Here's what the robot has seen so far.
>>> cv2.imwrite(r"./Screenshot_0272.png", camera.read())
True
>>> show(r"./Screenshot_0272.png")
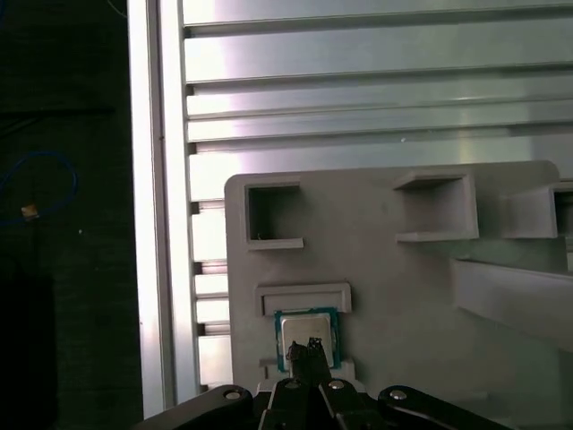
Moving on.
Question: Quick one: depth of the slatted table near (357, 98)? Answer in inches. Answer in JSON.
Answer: {"value_in": 9}

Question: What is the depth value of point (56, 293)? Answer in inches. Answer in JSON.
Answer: {"value_in": 43}

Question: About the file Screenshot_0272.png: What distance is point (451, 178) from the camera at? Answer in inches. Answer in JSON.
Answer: {"value_in": 8}

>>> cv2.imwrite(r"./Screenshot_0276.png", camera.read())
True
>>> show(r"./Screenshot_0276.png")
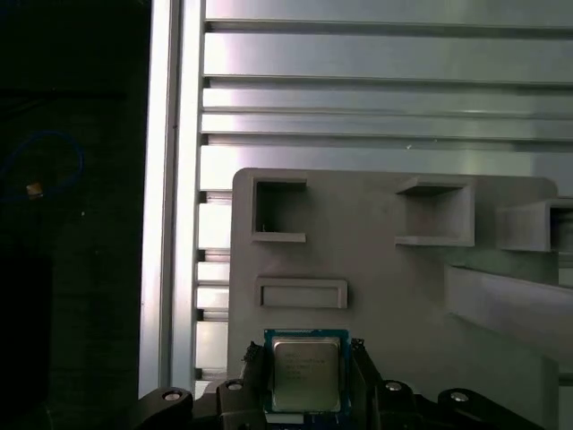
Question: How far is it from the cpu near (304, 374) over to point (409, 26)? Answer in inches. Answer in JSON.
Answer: {"value_in": 9}

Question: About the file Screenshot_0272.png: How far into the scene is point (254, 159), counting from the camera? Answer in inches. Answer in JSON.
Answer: {"value_in": 9}

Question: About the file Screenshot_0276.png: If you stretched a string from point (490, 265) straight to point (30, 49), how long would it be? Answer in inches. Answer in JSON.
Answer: {"value_in": 56}

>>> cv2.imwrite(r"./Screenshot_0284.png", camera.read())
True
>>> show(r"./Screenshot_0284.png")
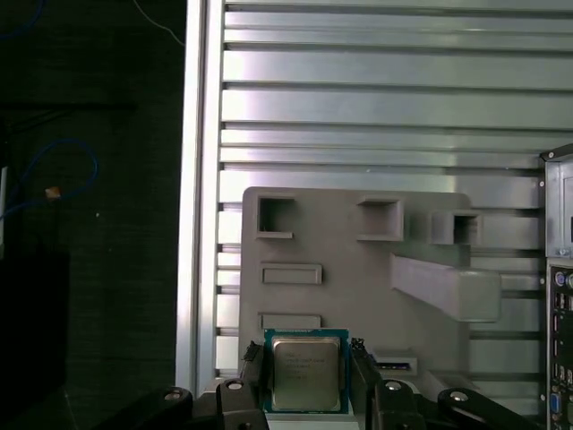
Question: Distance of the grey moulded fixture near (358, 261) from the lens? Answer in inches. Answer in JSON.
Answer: {"value_in": 13}

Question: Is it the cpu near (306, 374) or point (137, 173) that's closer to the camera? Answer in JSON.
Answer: {"value": "cpu near (306, 374)"}

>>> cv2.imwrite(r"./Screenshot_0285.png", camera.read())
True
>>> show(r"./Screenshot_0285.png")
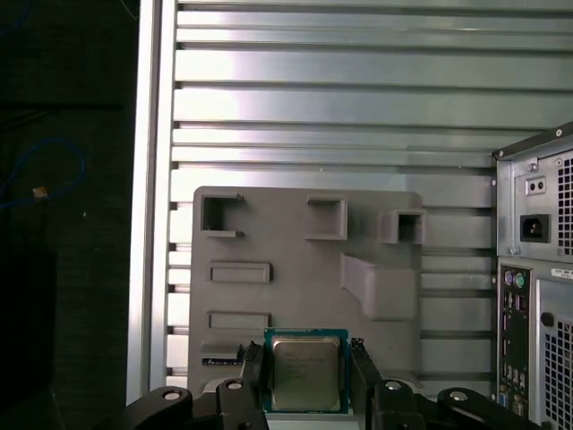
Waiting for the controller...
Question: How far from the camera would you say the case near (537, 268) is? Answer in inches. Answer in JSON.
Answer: {"value_in": 11}

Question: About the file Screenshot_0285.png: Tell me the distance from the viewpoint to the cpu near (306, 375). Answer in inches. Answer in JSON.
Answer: {"value_in": 6}

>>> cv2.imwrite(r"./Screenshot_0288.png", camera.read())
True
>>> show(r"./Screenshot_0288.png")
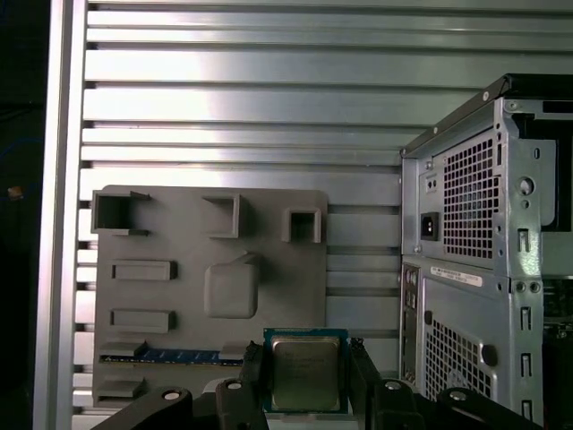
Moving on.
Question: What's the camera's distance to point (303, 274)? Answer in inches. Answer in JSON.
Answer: {"value_in": 13}

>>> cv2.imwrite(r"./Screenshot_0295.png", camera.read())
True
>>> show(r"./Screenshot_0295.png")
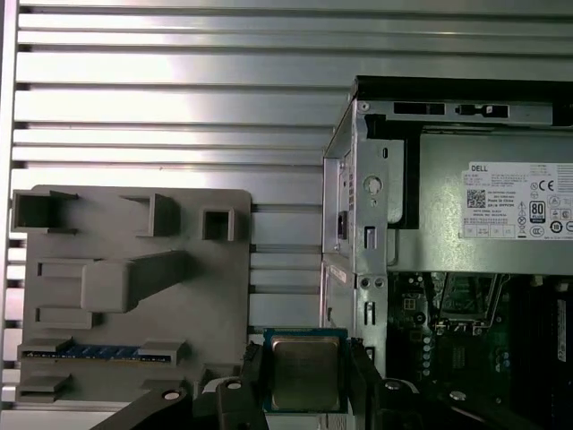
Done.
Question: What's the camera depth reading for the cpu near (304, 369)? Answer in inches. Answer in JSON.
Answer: {"value_in": 6}

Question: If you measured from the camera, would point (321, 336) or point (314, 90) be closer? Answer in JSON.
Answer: {"value": "point (321, 336)"}

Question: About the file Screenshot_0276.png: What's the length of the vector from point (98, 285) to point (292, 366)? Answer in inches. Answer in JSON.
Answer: {"value_in": 44}

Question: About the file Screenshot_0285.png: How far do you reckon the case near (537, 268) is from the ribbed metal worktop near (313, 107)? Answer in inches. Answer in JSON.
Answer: {"value_in": 9}

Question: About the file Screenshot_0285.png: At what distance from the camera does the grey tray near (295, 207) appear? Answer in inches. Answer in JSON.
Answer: {"value_in": 13}

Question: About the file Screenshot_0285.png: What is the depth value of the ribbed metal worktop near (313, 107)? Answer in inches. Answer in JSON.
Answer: {"value_in": 14}

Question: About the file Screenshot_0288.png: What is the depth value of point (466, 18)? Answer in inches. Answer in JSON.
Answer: {"value_in": 14}

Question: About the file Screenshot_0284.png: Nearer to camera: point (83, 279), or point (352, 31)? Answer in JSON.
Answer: {"value": "point (352, 31)"}

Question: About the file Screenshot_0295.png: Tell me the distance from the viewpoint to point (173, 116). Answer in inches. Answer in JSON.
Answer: {"value_in": 14}

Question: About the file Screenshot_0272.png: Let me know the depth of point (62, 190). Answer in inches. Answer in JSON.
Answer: {"value_in": 43}

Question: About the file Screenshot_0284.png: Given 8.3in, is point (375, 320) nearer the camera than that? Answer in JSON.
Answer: {"value": false}

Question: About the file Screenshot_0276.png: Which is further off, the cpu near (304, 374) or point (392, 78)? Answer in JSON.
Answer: {"value": "point (392, 78)"}

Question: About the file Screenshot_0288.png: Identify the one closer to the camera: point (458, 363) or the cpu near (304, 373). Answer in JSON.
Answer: {"value": "cpu near (304, 373)"}

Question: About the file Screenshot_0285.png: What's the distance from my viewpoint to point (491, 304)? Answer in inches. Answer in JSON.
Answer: {"value_in": 13}

